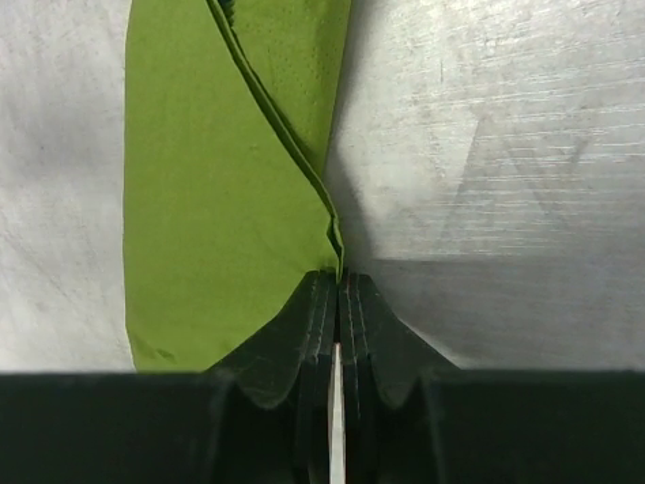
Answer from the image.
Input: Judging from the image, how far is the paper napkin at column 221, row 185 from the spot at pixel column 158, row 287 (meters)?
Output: 0.06 m.
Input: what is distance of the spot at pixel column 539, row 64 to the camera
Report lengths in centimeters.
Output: 10 cm.
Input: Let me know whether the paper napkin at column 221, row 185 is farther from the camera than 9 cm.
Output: Yep.
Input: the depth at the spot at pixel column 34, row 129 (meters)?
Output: 0.24 m.
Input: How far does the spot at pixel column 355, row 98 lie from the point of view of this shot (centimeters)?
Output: 13 cm.
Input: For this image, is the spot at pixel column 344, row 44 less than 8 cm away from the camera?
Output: Nope.
